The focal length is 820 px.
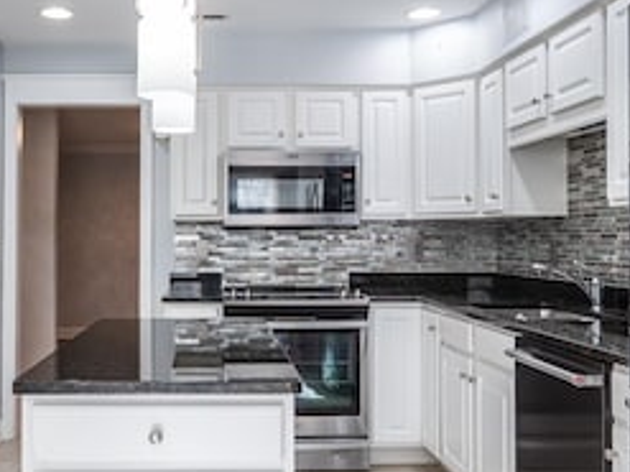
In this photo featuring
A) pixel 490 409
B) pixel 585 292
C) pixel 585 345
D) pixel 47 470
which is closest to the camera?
pixel 47 470

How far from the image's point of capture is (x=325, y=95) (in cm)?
486

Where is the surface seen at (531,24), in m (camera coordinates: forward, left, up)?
(3.78, -0.94, 0.93)

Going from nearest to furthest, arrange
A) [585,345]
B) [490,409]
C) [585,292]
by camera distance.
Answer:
[585,345], [490,409], [585,292]

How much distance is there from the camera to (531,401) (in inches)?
111

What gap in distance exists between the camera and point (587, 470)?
2.45 meters

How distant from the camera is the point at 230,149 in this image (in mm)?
4772

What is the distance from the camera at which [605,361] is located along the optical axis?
7.78 feet

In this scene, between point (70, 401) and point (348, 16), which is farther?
point (348, 16)

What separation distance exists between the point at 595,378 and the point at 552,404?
32 cm

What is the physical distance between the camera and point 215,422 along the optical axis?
1826 millimetres

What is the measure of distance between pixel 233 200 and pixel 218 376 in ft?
9.66

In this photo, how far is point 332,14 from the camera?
4485 mm

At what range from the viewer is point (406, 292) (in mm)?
4991

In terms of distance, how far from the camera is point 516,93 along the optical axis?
4.06 m

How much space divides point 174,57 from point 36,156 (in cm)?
494

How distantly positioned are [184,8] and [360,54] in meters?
2.90

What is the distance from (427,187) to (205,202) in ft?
4.19

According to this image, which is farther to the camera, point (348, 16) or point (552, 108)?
point (348, 16)

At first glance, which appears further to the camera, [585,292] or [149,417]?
[585,292]

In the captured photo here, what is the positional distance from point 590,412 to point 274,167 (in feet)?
8.84

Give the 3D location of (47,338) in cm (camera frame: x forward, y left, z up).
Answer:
(707, 240, -91)

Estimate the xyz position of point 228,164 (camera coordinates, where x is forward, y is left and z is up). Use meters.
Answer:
(4.73, 0.51, 0.41)
